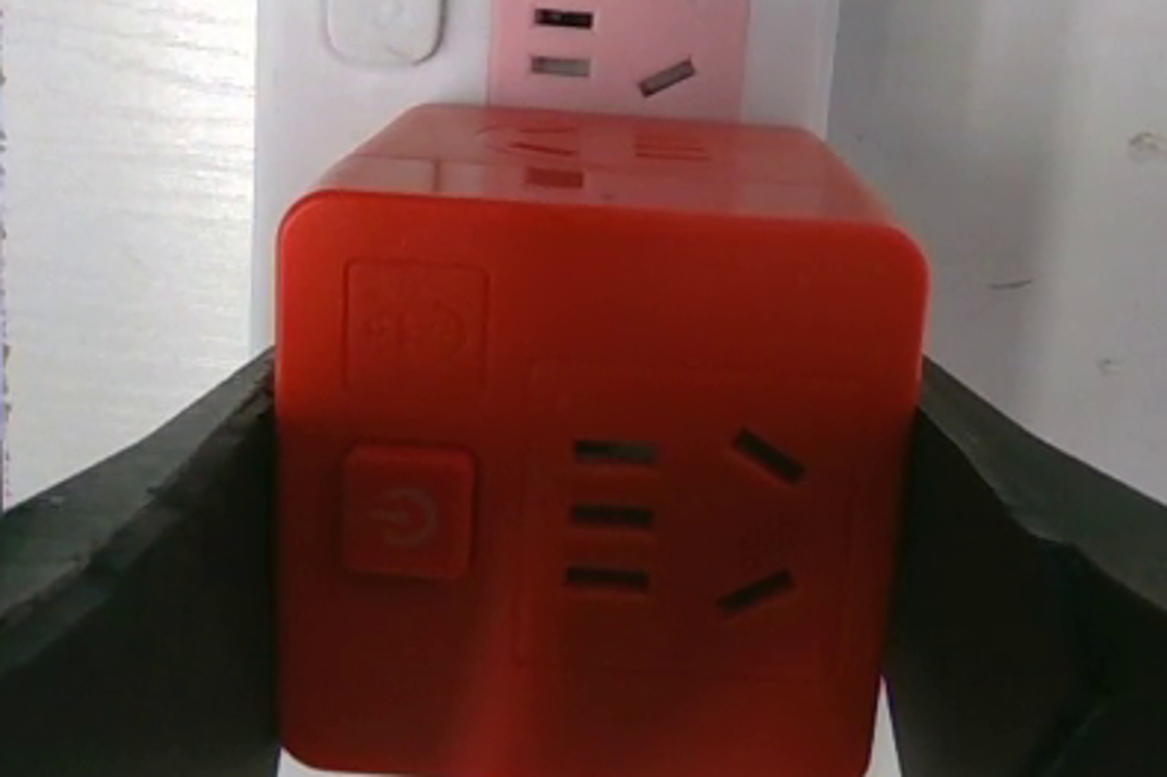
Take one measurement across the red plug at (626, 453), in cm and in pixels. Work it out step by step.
Actual span ≈ 5.6 cm
Edges: (278, 430), (900, 472)
Apparent span = √((900 − 278)² + (472 − 430)²) = 623 px
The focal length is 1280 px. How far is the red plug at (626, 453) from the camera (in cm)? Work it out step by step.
Distance = focal length × actual span / apparent span = 1280 × 5.6 / 623 = 11.5 cm
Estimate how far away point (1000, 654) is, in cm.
9.4
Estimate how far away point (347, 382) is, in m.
0.114
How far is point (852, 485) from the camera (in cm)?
11.5
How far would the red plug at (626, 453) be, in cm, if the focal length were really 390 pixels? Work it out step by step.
Distance = focal length × actual span / apparent span = 390 × 5.6 / 623 = 3.5 cm
